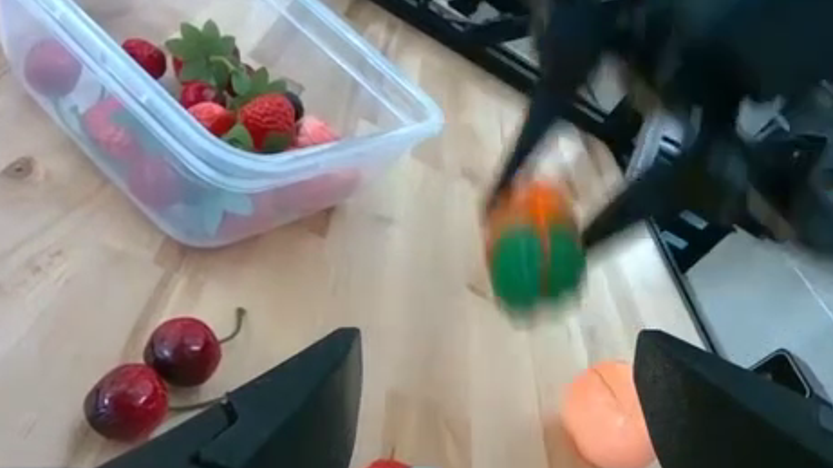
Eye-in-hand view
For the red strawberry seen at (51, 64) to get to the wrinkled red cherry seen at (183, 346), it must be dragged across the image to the right.
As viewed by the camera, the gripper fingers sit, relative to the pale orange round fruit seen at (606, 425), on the left.
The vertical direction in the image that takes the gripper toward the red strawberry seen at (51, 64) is up.
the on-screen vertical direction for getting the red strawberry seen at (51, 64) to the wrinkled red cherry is down
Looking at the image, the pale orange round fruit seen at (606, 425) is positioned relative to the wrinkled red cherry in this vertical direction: down.
